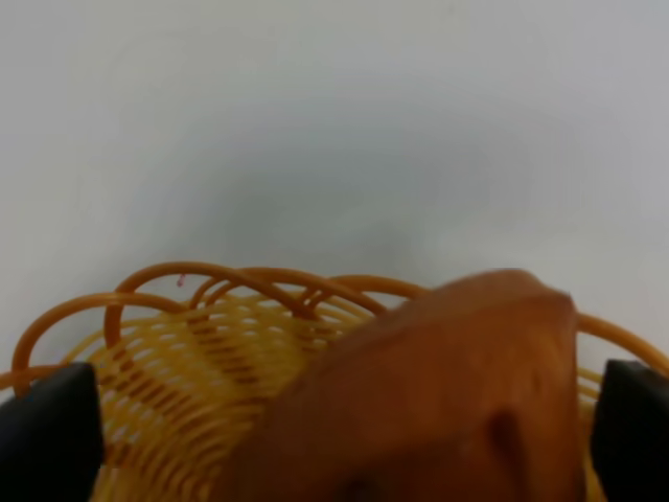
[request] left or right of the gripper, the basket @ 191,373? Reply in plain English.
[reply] With respect to the fingers, the basket @ 191,373 is located on the left.
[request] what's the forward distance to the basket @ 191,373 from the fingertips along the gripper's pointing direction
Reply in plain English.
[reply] Ignoring sideways offset, the basket @ 191,373 is ahead of the fingertips along the gripper's axis by 4.8 cm.
